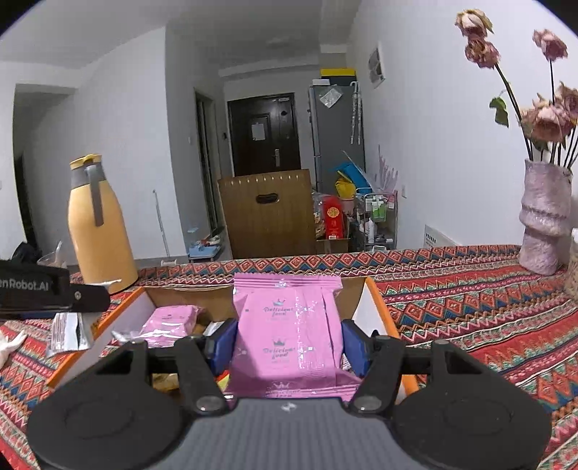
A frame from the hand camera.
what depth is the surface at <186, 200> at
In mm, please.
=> 2783 mm
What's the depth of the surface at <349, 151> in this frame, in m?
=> 2.711 m
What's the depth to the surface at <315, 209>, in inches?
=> 71.2 in
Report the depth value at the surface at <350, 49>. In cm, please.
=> 240.2 cm
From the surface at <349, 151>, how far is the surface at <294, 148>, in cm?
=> 190.1 cm
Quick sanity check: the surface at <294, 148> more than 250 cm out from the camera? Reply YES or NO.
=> YES
